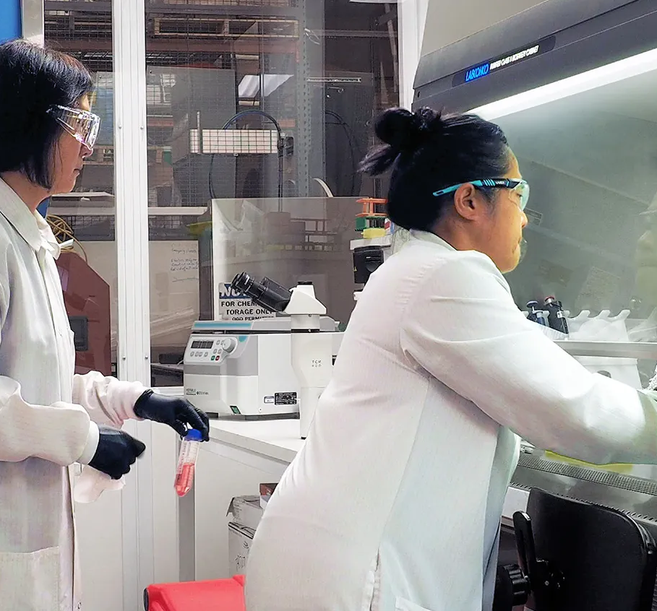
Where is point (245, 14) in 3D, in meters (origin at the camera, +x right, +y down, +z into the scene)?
(-0.31, -1.07, 4.07)

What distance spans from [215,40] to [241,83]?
0.59 ft

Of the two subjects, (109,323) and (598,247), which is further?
(109,323)

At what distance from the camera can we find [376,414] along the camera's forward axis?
1547mm

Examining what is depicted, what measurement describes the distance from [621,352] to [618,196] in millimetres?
532

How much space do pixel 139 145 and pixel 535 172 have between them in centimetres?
190

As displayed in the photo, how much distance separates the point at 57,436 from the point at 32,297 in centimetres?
25

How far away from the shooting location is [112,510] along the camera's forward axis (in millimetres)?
3845

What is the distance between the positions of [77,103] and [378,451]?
0.82 metres

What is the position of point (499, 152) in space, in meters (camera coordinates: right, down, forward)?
(0.25, -0.23, 1.66)

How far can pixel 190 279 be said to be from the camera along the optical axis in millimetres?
3960

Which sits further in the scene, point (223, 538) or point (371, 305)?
point (223, 538)

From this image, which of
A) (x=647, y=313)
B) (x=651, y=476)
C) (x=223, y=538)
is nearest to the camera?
(x=651, y=476)

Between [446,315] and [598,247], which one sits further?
[598,247]

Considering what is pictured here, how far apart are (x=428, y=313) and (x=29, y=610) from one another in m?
0.79

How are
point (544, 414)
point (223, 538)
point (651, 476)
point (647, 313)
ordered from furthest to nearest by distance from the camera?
point (223, 538) > point (647, 313) > point (651, 476) > point (544, 414)

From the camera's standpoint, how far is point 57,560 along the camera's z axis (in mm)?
1759

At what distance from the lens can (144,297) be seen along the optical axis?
3911mm

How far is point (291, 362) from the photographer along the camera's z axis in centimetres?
314

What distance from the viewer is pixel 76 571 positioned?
1835mm

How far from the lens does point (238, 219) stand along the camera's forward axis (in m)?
4.00

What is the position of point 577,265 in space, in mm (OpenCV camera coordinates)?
(531, -85, 2393)

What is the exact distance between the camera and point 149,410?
2117 millimetres
